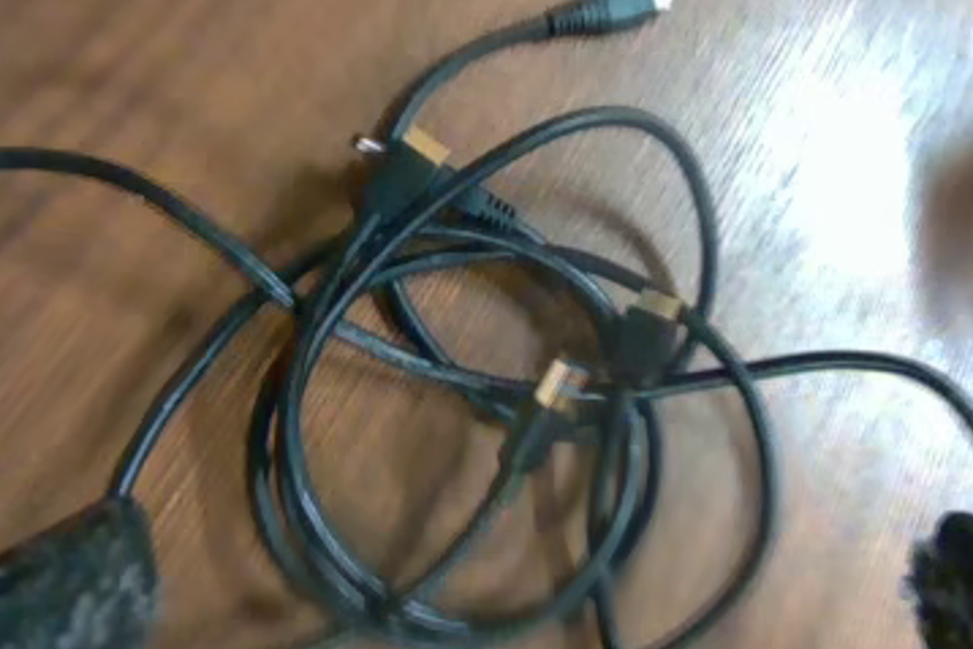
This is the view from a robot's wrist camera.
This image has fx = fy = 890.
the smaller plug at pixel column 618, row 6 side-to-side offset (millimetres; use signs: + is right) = 21
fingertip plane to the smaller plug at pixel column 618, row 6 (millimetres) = 234
